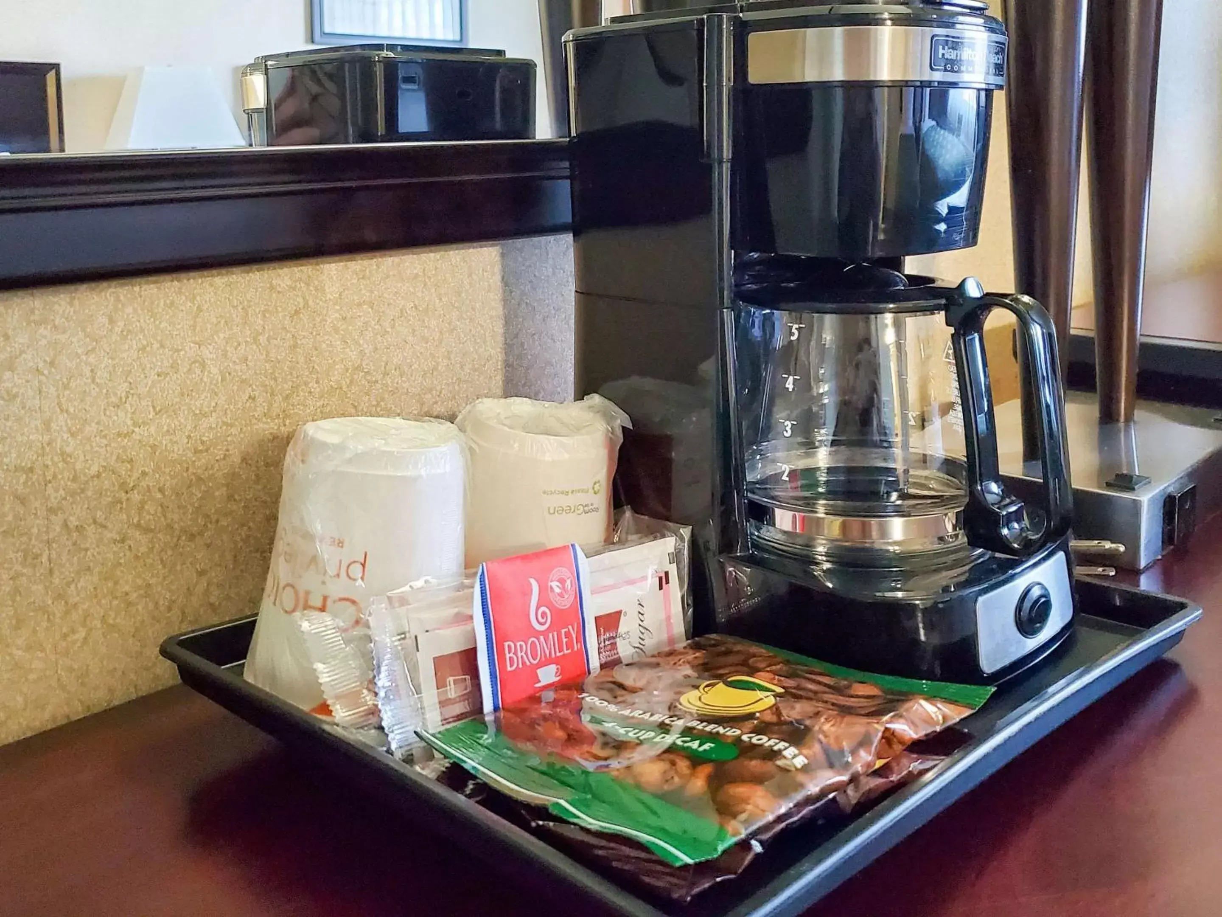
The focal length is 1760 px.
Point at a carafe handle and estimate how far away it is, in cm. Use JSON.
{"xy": [980, 424], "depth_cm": 70.9}
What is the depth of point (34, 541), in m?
0.709
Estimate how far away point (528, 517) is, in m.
0.743
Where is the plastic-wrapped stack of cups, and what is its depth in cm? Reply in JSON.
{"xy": [356, 532], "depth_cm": 69.2}
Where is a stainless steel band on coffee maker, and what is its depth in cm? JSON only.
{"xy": [876, 55], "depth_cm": 68.7}
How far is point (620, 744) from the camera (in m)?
0.630
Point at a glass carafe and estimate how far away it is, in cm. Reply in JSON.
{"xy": [879, 424], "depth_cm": 78.6}
